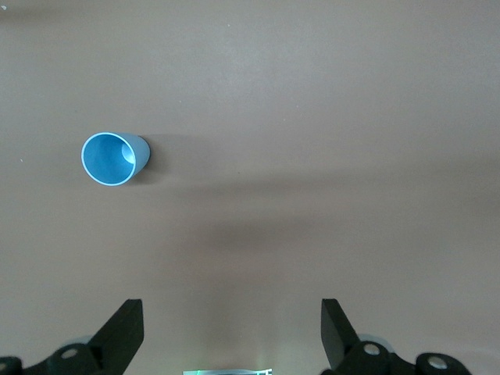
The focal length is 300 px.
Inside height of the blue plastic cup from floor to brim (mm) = 89 millimetres
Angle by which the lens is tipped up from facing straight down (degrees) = 15°
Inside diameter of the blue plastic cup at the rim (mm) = 71 millimetres
